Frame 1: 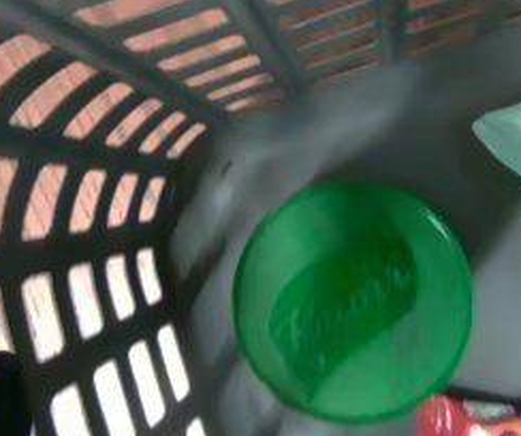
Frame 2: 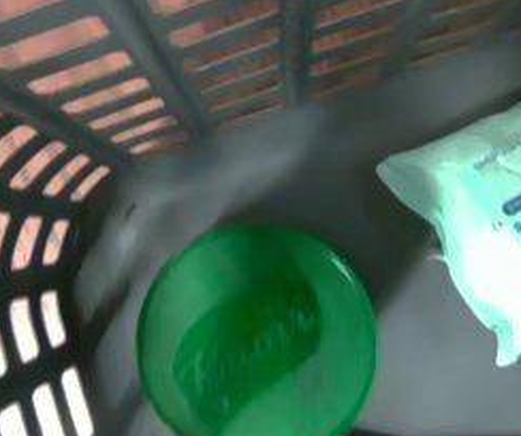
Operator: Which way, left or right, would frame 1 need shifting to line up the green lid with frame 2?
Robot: left
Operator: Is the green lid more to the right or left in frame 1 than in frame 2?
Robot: right
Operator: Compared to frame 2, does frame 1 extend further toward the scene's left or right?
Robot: left
